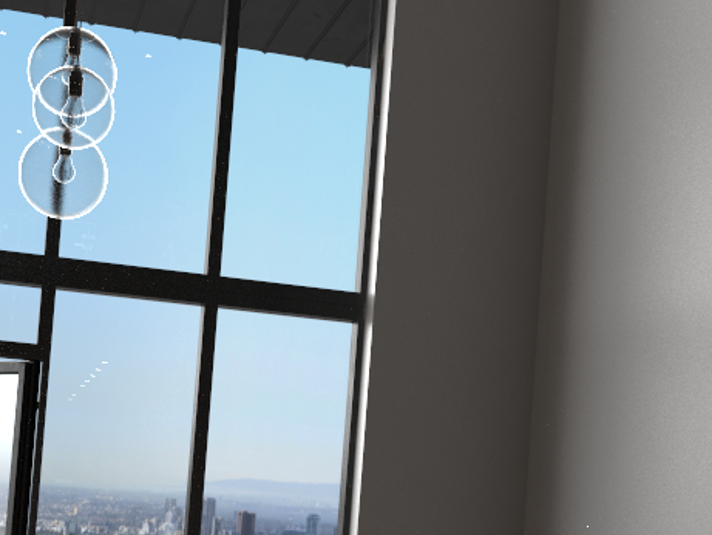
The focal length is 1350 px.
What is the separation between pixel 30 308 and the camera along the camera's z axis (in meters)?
7.13

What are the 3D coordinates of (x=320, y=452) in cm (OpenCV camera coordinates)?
(-20, 102, 743)

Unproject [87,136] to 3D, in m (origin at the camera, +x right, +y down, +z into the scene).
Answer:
(-0.62, -0.29, 3.18)

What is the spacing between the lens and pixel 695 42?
6.30 metres

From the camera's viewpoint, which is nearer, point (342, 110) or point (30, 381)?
point (30, 381)

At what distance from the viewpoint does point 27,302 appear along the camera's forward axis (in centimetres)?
713

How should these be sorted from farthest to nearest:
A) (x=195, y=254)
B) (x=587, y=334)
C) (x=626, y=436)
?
(x=195, y=254)
(x=587, y=334)
(x=626, y=436)

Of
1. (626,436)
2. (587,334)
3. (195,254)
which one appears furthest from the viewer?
(195,254)

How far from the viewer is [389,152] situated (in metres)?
7.53

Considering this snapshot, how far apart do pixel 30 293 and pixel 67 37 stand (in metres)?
3.90

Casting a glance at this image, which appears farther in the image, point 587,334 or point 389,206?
point 389,206

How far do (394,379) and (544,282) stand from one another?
1021 mm

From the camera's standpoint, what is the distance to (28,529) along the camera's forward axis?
22.6 ft

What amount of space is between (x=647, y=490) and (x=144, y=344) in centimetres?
280

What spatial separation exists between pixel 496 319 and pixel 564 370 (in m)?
0.56

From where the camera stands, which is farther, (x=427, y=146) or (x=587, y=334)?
(x=427, y=146)

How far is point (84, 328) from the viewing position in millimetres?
7193

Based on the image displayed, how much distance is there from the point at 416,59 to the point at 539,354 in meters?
1.75

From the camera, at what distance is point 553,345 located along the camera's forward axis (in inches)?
289

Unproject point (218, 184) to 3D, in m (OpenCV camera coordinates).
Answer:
(-0.74, -0.43, 7.41)

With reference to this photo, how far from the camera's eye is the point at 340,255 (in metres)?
7.64

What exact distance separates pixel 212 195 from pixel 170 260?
416 millimetres

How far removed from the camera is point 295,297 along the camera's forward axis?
24.4 feet
